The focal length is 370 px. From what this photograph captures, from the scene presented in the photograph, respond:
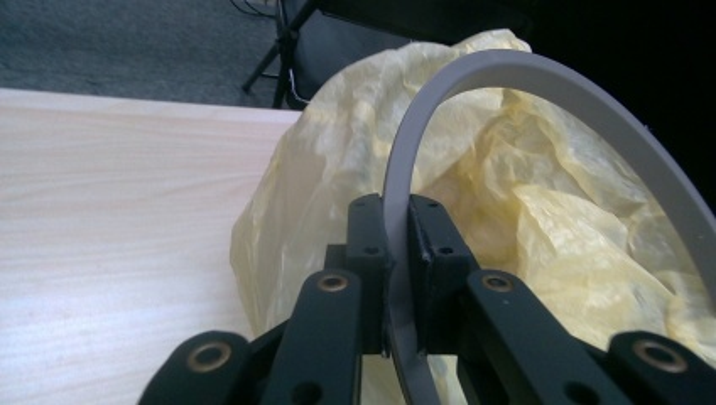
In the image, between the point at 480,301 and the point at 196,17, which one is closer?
the point at 480,301

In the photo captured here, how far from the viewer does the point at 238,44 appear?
4.338 ft

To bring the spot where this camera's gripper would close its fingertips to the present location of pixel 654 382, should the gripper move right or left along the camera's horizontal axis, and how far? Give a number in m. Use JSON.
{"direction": "right", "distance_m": 0.032}

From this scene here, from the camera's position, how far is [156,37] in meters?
1.200

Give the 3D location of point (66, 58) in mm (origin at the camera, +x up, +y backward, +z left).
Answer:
(418, -1050, 843)

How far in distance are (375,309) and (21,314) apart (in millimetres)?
327

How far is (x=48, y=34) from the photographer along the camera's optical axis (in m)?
1.059

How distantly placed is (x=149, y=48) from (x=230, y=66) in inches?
9.83

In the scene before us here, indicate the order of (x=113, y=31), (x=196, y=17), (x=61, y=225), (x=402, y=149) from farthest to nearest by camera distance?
(x=196, y=17), (x=113, y=31), (x=61, y=225), (x=402, y=149)

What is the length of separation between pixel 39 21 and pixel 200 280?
1.237 meters

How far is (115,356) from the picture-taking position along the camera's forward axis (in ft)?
0.934

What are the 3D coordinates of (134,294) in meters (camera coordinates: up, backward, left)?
(-0.078, -0.308, 0.190)

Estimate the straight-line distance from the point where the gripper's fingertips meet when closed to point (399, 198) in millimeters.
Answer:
17

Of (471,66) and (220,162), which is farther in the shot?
(220,162)

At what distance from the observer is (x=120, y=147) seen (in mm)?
356

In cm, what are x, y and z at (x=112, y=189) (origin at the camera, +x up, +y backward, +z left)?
(1.2, -33.6, 22.8)

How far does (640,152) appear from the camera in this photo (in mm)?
188

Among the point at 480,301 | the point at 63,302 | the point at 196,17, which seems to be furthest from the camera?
the point at 196,17

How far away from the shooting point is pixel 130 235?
32.6 centimetres

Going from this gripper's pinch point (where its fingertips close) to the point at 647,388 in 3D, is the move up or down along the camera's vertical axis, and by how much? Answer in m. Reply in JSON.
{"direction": "down", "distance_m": 0.019}

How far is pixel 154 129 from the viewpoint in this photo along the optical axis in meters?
0.378

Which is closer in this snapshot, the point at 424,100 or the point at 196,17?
the point at 424,100

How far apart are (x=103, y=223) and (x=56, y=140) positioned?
9.3 cm

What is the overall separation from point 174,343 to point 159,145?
0.195 metres

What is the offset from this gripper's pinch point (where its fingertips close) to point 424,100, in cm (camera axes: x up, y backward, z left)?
(4.1, -0.5, -1.2)

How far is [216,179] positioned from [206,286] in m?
0.111

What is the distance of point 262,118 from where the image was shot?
437mm
